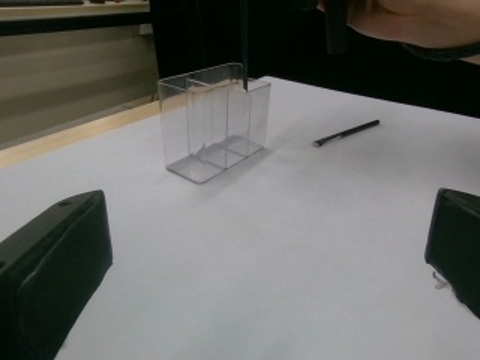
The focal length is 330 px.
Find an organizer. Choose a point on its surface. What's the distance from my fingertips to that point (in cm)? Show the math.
Where the fingertips would meet: pixel (265, 198), depth: about 11.2 cm
Organizer: pixel (215, 125), depth: about 32.9 cm
Forward = object depth - fingertip depth = 32.9 - 11.2 = 21.7 cm
Right of the fingertips: about -3.0 cm
Down from the fingertips: about -6.2 cm
Total distance = sqrt(forward^2 + right^2 + down^2) = sqrt(21.7^2 + (-3.0)^2 + (-6.2)^2) = 22.8 cm
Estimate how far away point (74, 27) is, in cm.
106.4
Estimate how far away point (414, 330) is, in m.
0.207
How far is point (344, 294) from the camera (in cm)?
23.0
